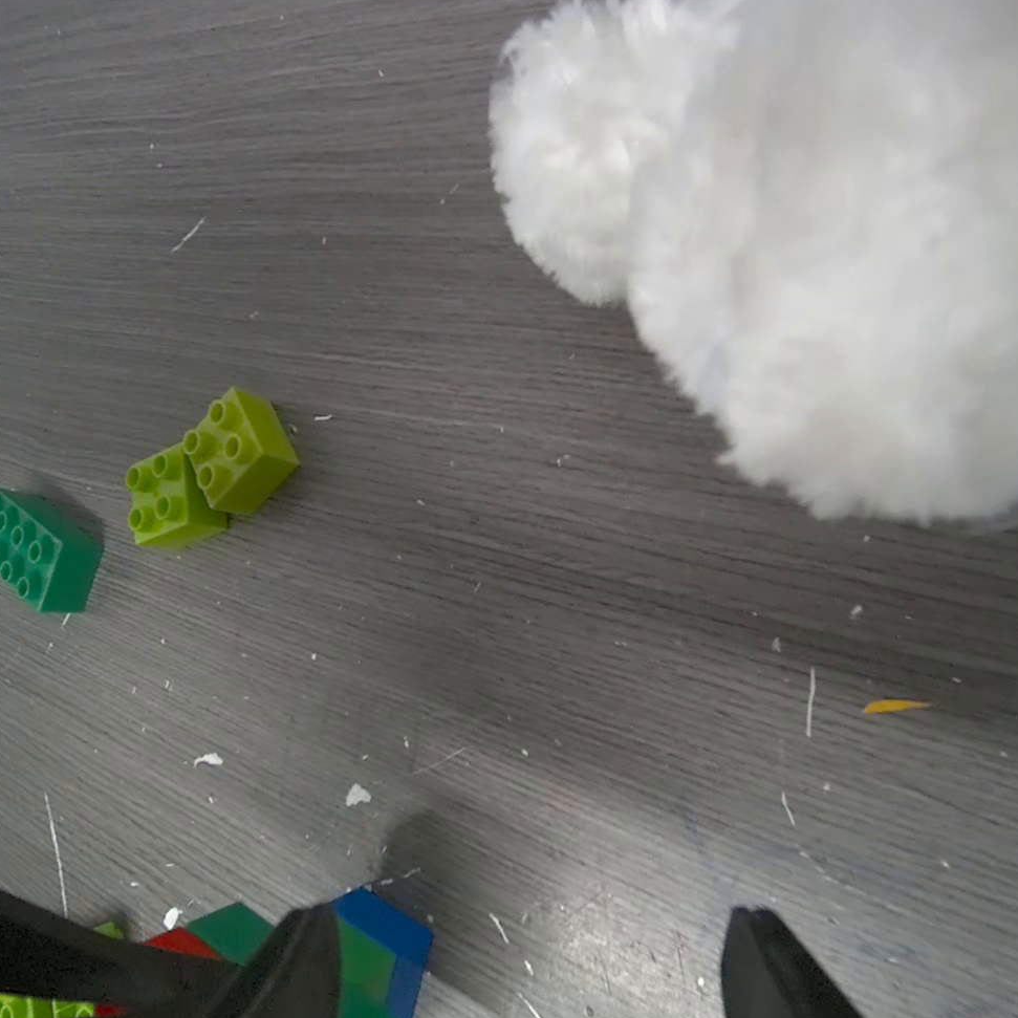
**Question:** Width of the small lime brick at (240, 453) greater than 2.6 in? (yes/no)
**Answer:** No.

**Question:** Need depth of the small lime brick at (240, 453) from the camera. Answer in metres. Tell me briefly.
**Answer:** The camera is separated from the small lime brick at (240, 453) by 0.258 m.

